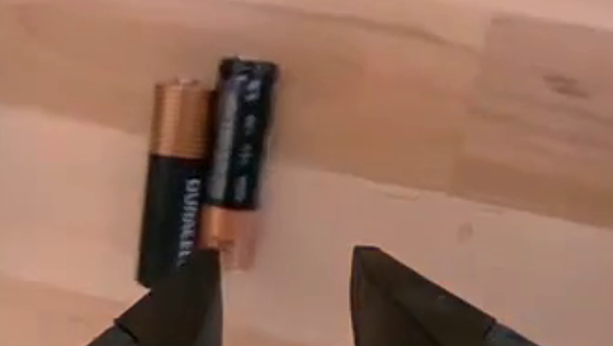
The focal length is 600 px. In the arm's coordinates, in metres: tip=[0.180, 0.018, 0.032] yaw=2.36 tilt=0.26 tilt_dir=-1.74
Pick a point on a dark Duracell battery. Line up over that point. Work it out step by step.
Dark Duracell battery: at (175, 179)
Spot straight below the gripper: (291, 230)
Gap right in the picture ≈ -0.025 m
Gap up in the picture ≈ 0.014 m
Picture right, in the arm's axes = (cos(yaw), sin(yaw)) = (cos(2.36), sin(2.36)) = (-0.710, 0.704)
Picture up, in the arm's axes = (-sin(yaw), cos(yaw)) = (-0.704, -0.710)
Move = gap right * picture right + gap up * picture up = -0.025 * (-0.710, 0.704) + 0.014 * (-0.704, -0.710) = (0.008, -0.028) m
Goal = tip + move = (0.180, 0.018) + (0.008, -0.028) = (0.188, -0.010) m
Length of the move = sqrt(0.008^2 + (-0.028)^2) = 0.029 m
Lined up to begin with (within 0.02 m)? 0.029 >= 0.02, so no
